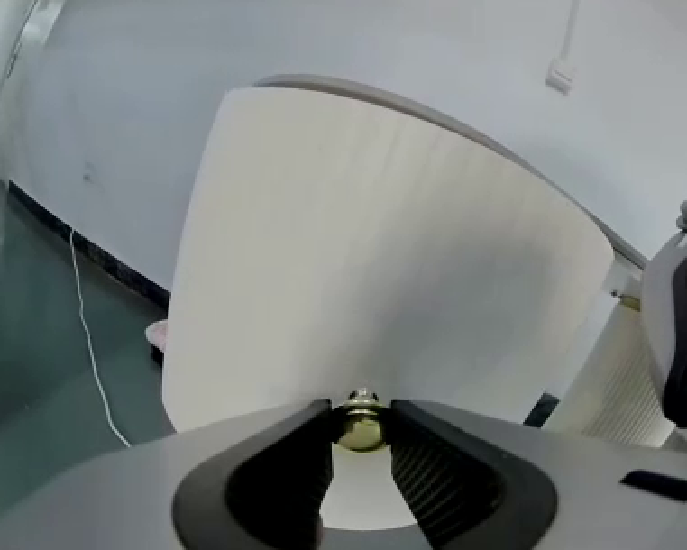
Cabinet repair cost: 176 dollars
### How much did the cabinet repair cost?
The cabinet repair cost 176 dollars.

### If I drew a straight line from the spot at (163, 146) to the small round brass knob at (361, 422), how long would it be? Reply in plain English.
Taking depth into account, the spot at (163, 146) and the small round brass knob at (361, 422) are 1.238 m apart.

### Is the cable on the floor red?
No, it's white.

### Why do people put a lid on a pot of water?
A lid traps heat so the water boils faster.

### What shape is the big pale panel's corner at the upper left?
The corner is rounded.

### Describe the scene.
A gripper with dark jaws holds or touches a small brass-coloured knob in front of a large pale panel. Behind it is a plain light wall, with a dark green floor and a thin cable on the left. Part of another pale object with a dark edge shows on the right.

